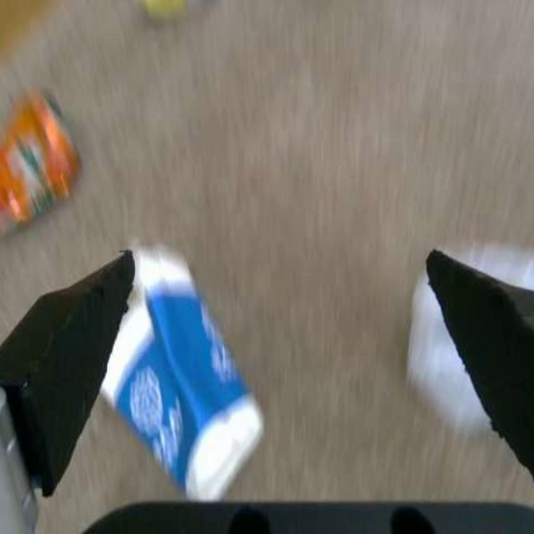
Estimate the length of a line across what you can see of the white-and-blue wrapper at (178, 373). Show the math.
Real size ≈ 7.7 cm
Edges: (115, 406), (227, 349)
Apparent size = √((227 − 115)² + (406 − 349)²) = 126 px
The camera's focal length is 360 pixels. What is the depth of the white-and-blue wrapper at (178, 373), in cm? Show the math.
Distance = focal length × real size / apparent size = 360 × 7.7 / 126 = 22.0 cm
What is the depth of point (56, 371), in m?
0.079
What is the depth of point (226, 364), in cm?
22.3
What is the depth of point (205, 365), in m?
0.223
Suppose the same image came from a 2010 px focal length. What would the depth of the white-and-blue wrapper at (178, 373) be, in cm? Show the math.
Distance = focal length × real size / apparent size = 2010 × 7.7 / 126 = 122.8 cm
